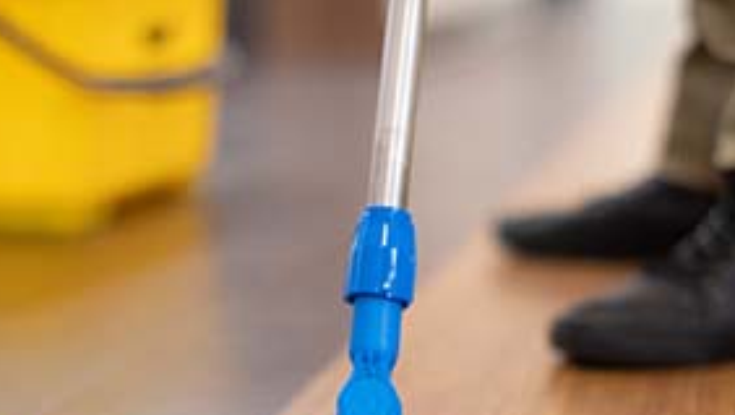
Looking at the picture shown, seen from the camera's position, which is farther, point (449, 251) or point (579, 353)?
point (449, 251)

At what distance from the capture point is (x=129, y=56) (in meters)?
1.83

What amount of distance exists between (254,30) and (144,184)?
2101mm

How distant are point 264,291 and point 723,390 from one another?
0.48 meters

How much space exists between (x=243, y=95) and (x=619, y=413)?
215 cm

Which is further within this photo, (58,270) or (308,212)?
(308,212)

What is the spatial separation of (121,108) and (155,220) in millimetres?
130

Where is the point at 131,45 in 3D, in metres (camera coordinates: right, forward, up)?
(-0.26, 1.83, 0.18)

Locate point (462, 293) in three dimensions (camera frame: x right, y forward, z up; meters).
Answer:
(0.08, 1.44, -0.08)

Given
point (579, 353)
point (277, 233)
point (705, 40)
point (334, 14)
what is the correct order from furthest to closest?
1. point (334, 14)
2. point (277, 233)
3. point (705, 40)
4. point (579, 353)

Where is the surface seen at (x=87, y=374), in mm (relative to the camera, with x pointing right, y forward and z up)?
(-200, 1191, -119)

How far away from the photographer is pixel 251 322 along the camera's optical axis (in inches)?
52.8

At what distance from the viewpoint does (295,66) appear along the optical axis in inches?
145

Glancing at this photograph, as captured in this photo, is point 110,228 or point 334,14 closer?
point 110,228

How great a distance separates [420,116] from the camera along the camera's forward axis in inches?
110

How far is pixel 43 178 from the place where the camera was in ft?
5.74

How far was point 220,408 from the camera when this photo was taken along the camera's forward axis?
1090 mm

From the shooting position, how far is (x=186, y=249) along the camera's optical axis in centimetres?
168

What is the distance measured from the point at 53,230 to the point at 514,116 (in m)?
1.22

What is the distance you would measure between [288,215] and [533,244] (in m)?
0.35

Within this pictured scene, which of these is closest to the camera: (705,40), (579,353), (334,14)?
(579,353)

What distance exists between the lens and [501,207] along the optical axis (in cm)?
190

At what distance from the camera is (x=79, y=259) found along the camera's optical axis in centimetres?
163
